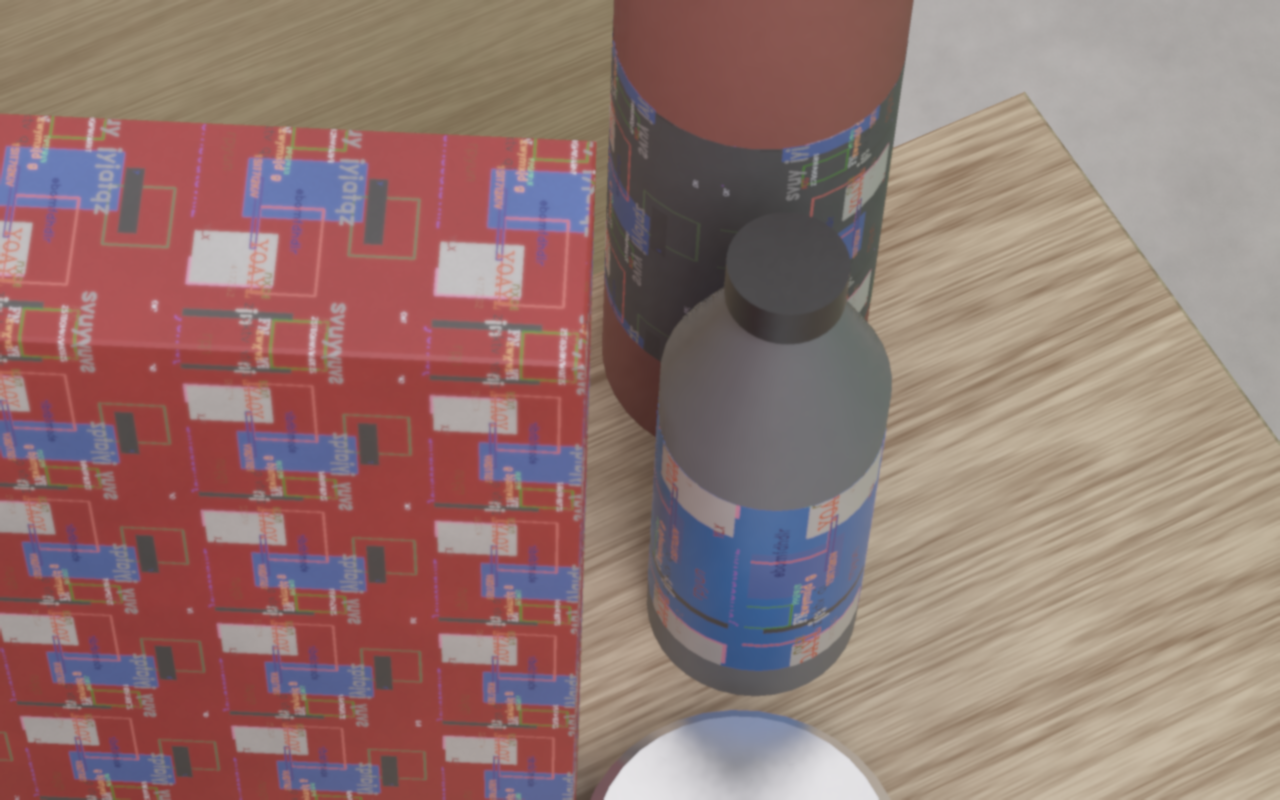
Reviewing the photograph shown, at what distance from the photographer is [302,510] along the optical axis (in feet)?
2.62

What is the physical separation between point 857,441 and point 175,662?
0.597 ft

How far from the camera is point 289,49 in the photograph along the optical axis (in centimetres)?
137.6

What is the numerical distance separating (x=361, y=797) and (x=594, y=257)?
0.71 metres

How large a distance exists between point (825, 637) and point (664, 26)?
0.618ft

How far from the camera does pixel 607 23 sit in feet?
4.81

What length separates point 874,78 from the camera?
0.93m

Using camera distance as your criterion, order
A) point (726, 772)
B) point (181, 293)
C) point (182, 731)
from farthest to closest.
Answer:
1. point (726, 772)
2. point (182, 731)
3. point (181, 293)

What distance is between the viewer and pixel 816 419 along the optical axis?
91.6cm

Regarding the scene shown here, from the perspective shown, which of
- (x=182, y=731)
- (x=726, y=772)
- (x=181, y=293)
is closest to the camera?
(x=181, y=293)

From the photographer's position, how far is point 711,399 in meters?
0.92

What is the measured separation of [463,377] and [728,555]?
0.724 feet

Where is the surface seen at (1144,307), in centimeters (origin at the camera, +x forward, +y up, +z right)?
(109.3, 2.7, 14.8)

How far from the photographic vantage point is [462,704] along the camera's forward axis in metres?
0.87

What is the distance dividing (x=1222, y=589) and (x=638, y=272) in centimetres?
19.0

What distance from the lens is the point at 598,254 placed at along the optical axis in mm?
1600

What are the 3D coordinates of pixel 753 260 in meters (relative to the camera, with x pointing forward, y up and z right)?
(0.895, 0.034, 0.027)

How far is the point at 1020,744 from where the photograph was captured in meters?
1.01

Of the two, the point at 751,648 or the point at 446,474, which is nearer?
the point at 446,474

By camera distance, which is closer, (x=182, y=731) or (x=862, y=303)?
(x=182, y=731)

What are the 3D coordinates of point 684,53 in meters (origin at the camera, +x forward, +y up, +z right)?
(0.912, 0.085, 0.011)

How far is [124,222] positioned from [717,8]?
195 mm
